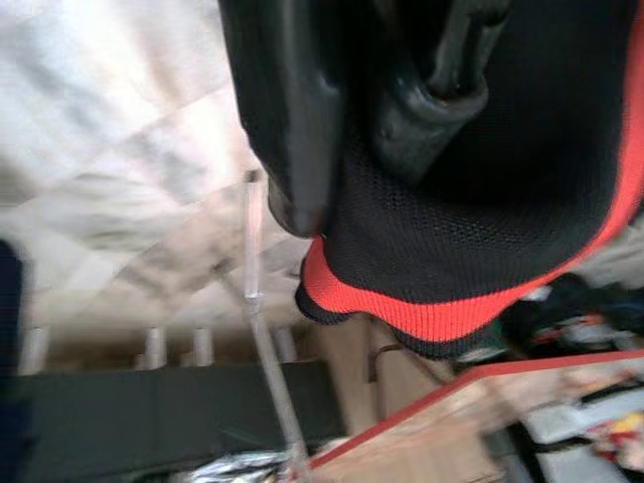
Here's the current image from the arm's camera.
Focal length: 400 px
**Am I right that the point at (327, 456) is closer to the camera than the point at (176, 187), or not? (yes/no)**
yes

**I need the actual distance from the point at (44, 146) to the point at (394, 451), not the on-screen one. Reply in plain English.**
They're about 119.4 cm apart.

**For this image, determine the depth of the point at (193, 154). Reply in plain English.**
Approximately 103.0 cm.

